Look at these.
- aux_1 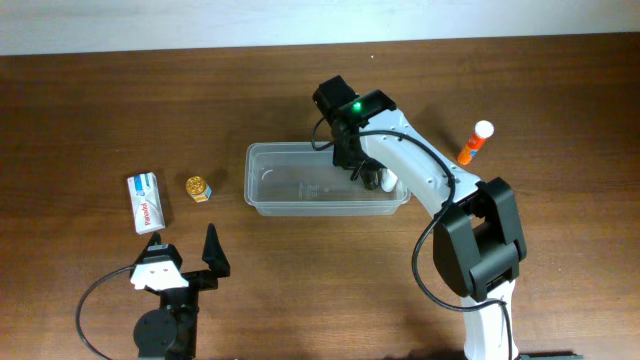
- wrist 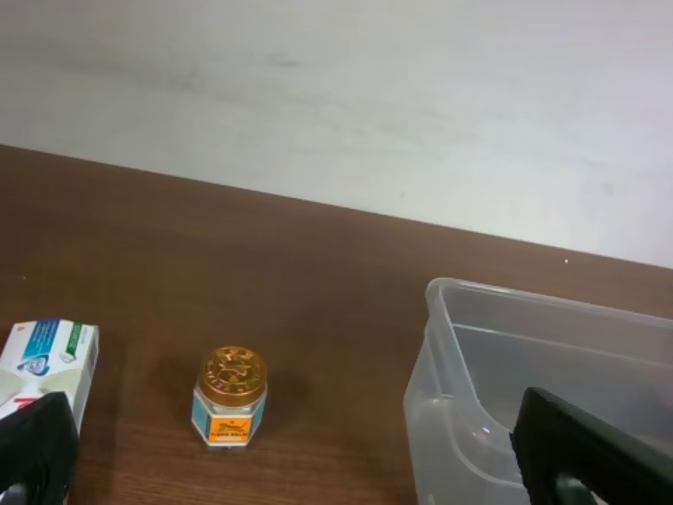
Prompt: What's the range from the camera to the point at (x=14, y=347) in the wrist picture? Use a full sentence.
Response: Looking through the camera, the point at (x=14, y=347) in the wrist picture is about 10.3 inches away.

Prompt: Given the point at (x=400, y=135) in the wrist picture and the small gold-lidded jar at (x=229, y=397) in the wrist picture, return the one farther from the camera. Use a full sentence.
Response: Comparing the small gold-lidded jar at (x=229, y=397) in the wrist picture and the point at (x=400, y=135) in the wrist picture, the more distant object is the point at (x=400, y=135) in the wrist picture.

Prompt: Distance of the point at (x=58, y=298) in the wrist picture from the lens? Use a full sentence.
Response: The depth at the point at (x=58, y=298) in the wrist picture is 13.7 inches.

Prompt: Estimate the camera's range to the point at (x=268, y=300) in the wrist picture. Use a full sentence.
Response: From the lens, the point at (x=268, y=300) in the wrist picture is about 16.2 inches away.

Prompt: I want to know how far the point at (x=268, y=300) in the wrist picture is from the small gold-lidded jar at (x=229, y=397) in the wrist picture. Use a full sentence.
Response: The vector from the point at (x=268, y=300) in the wrist picture to the small gold-lidded jar at (x=229, y=397) in the wrist picture has a length of 6.6 inches.

